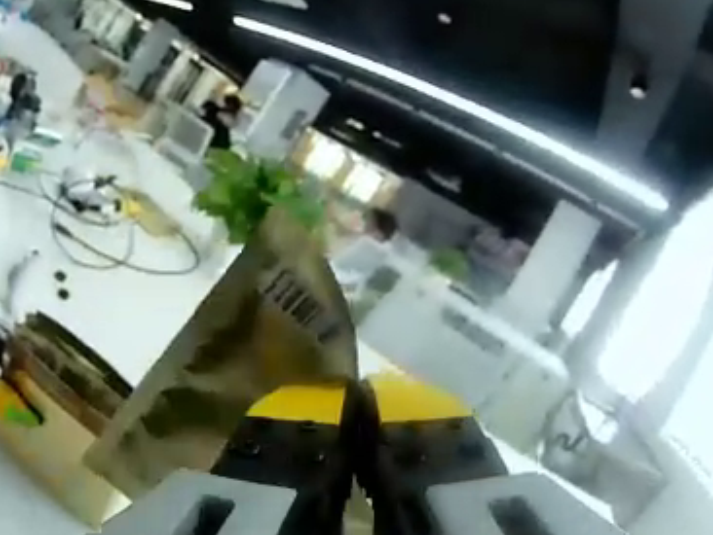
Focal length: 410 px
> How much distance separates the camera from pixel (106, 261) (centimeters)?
~68.6 centimeters
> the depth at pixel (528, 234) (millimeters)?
~5274 millimeters
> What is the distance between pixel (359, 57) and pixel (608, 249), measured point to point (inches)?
~164.4 inches
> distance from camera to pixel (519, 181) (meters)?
~5.247 meters
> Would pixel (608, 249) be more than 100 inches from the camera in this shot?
yes
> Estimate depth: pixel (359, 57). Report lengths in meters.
~4.438 meters
